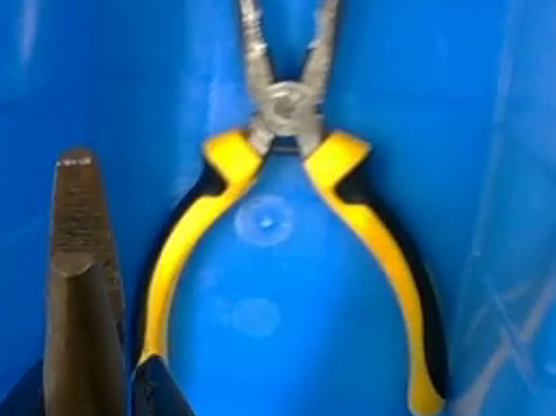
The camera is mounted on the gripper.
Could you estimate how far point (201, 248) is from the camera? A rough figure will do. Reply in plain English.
28 centimeters, roughly.
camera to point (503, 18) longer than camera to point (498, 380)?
yes
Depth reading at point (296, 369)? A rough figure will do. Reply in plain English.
Looks like 29 centimeters.
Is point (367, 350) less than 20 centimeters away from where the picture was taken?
no
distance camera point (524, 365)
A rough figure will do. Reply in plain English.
Looks like 19 centimeters.
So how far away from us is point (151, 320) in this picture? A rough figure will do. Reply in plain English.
It's 28 centimeters away.
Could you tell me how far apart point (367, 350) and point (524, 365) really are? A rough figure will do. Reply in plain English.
Around 10 centimeters, point to point.
